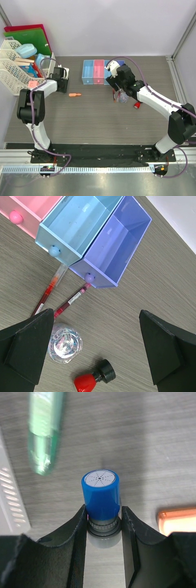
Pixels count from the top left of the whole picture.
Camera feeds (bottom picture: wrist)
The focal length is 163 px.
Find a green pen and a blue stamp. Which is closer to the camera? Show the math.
Green pen: pixel (43, 430), depth ≈ 13.8 cm
Blue stamp: pixel (100, 492), depth ≈ 11.2 cm
Compare the depths: 11.2 < 13.8
Closer: blue stamp
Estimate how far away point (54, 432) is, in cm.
14.2
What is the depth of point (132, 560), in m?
0.08
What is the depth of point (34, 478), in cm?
16.7
